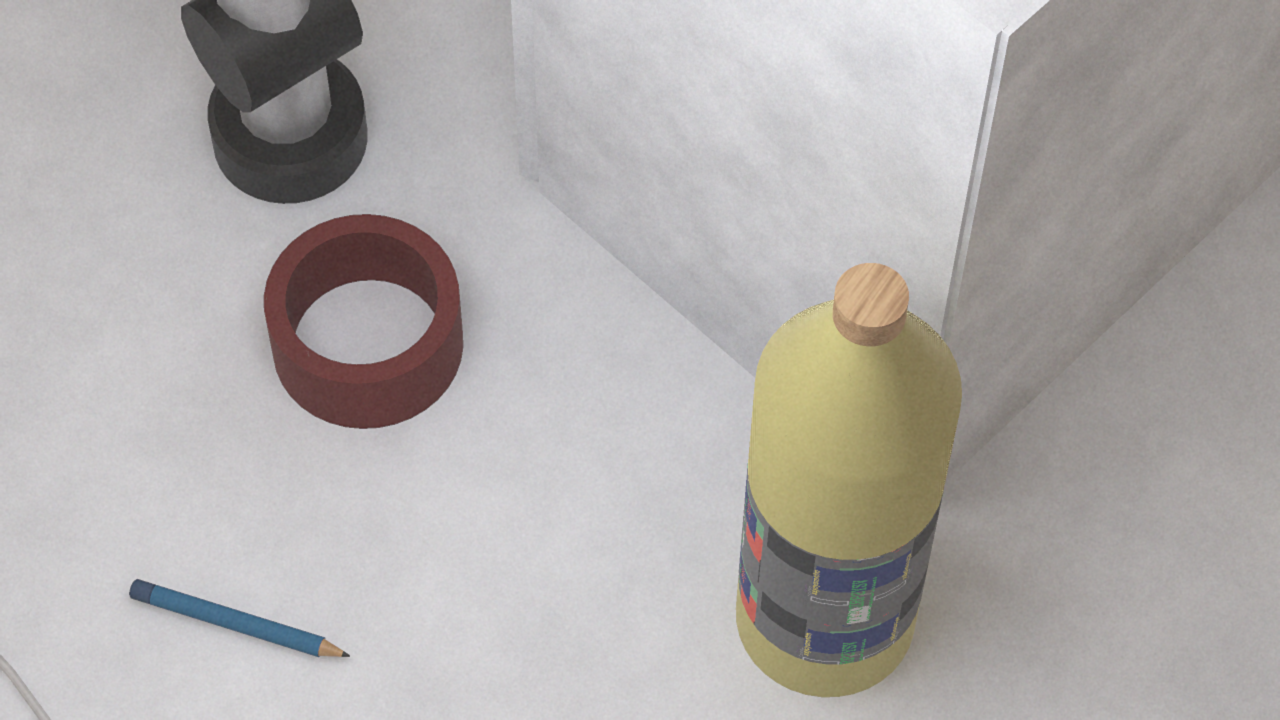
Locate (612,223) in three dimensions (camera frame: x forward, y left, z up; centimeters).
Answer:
(160.1, 1.4, 7.0)

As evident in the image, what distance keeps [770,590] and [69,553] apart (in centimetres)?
35.8

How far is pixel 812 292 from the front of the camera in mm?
1476

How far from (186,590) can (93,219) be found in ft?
0.728

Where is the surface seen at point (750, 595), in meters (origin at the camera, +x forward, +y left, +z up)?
(1.465, -0.052, -0.110)

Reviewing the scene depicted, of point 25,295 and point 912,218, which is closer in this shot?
point 912,218

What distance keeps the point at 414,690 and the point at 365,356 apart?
0.612ft

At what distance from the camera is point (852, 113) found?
1.329m

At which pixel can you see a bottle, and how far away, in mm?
(844, 486), 1313 mm

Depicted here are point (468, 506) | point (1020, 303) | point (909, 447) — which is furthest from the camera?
point (468, 506)

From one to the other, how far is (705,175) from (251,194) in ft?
0.928

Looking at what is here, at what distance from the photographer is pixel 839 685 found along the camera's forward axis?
149.7 centimetres

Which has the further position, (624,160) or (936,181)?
(624,160)

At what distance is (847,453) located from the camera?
1.300m

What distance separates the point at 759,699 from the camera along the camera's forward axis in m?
1.509

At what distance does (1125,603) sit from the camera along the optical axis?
1535 millimetres

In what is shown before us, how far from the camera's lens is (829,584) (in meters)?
1.398

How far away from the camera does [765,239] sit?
1476 mm
